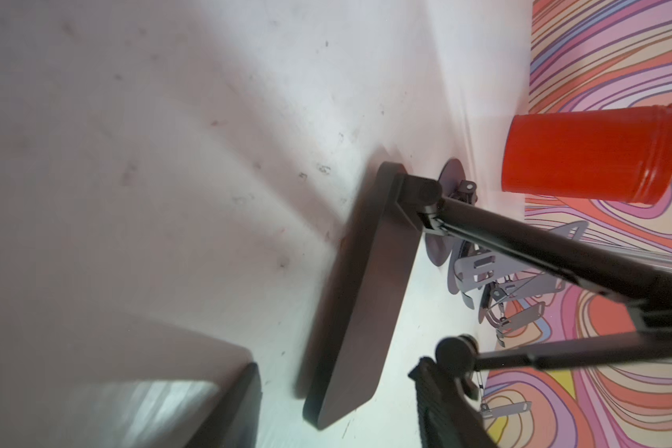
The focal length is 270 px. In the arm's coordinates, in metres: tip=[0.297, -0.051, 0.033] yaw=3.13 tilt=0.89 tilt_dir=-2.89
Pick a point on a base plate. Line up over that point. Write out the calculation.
Base plate: pixel (362, 291)
Where the gripper would land: (289, 351)
Gap right in the picture ≈ 0.034 m
Gap up in the picture ≈ 0.016 m
Picture right, in the arm's axes = (cos(yaw), sin(yaw)) = (cos(3.13), sin(3.13)) = (-1.000, 0.012)
Picture up, in the arm's axes = (-sin(yaw), cos(yaw)) = (-0.012, -1.000)
Move = gap right × picture right + gap up × picture up = 0.034 × (-1.000, 0.012) + 0.016 × (-0.012, -1.000) = (-0.034, -0.016) m
Target = tip + move = (0.297, -0.051) + (-0.034, -0.016) = (0.263, -0.067) m
Distance to move = √((-0.034)² + (-0.016)²) = 0.038 m
Lined up before moving (within 0.02 m)? 0.038 ≥ 0.02, so no
